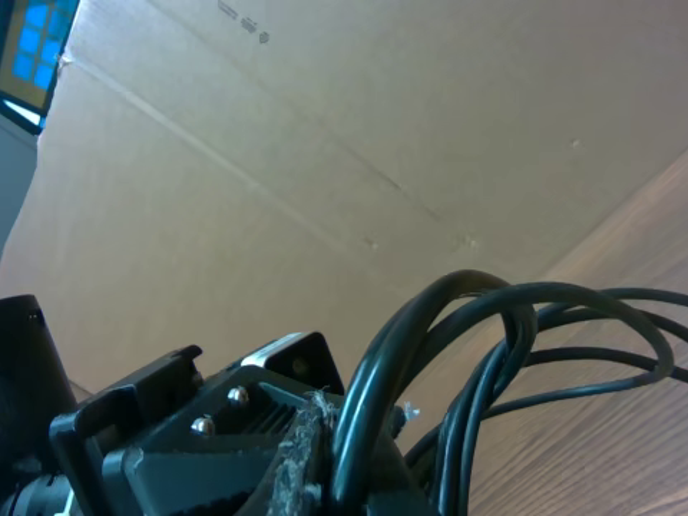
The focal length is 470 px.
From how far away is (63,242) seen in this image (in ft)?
2.815

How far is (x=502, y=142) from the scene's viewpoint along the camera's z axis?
612mm

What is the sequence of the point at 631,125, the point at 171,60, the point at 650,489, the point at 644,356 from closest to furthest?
1. the point at 650,489
2. the point at 644,356
3. the point at 631,125
4. the point at 171,60

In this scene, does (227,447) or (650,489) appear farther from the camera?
(650,489)

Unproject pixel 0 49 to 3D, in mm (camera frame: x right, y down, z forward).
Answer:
(-2054, -1249, 2784)

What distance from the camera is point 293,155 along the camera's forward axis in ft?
2.233

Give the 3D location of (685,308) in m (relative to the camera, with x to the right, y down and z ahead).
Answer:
(0.327, 0.049, 0.435)

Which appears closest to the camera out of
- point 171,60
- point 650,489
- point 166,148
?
point 650,489

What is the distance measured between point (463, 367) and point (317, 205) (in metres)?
0.339

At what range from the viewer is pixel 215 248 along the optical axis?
788 millimetres

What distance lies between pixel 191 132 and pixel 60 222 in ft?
1.109

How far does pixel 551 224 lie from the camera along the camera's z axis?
65.0cm

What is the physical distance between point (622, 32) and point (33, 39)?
3224 mm

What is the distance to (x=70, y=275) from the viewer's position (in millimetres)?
894

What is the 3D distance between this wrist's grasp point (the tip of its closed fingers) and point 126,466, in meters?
0.083

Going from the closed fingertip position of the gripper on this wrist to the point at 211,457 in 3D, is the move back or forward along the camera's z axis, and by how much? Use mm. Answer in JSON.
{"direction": "forward", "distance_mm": 39}

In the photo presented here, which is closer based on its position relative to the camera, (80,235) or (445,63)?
(445,63)

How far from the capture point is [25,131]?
118.97 inches

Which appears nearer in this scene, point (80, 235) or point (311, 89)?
point (311, 89)

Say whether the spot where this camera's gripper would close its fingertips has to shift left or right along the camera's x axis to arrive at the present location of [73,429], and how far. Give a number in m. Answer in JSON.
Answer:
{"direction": "left", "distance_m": 0.085}

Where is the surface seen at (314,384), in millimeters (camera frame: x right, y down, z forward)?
(-15, 64, 235)

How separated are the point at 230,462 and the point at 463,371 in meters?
0.631

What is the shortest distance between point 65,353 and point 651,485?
1.068 meters

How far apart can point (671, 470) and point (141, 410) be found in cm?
39.7

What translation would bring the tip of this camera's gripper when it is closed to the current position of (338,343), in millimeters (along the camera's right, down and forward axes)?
(-10, 118, 738)

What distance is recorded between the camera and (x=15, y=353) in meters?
0.197

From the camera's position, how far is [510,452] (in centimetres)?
52.3
